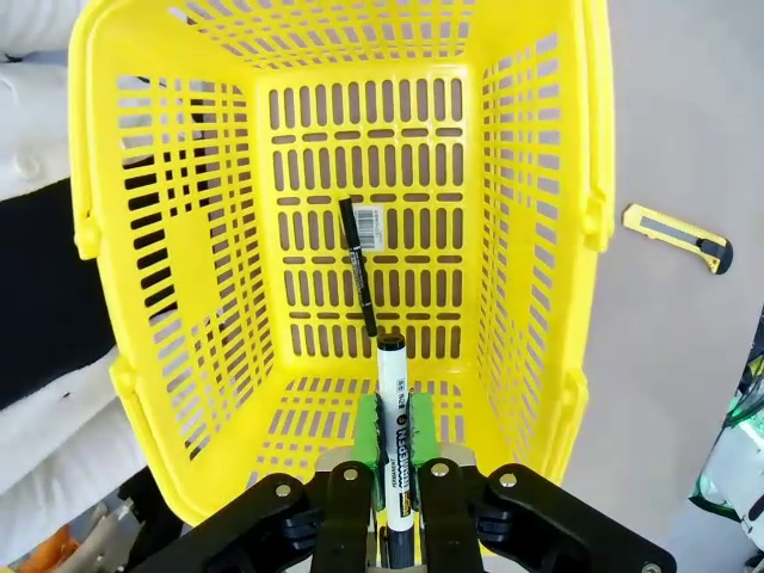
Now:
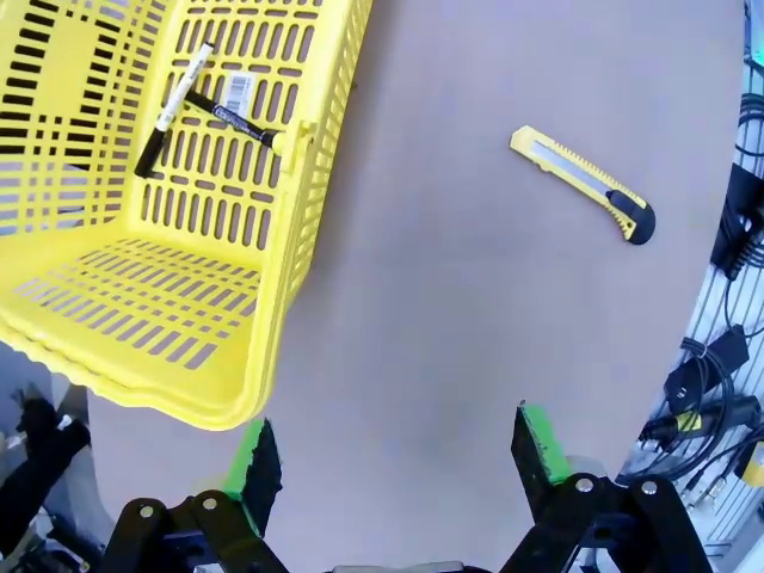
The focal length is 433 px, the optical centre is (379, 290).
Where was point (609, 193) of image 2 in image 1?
[699, 242]
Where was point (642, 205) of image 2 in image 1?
[723, 244]
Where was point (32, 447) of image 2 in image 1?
[140, 509]
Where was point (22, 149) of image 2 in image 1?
[189, 372]
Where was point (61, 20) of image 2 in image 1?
[170, 225]
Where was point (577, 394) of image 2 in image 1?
[685, 393]
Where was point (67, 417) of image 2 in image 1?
hidden
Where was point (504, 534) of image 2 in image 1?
[640, 502]
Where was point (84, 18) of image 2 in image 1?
[188, 207]
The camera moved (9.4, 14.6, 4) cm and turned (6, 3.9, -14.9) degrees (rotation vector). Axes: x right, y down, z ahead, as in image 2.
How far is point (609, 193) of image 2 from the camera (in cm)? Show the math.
Match in image 1: (699, 242)
Lens distortion: too large to triangulate
Depth ≈ 30.8 cm
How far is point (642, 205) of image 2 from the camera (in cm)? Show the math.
Match in image 1: (723, 244)
Lens distortion: too large to triangulate
Depth ≈ 30.7 cm
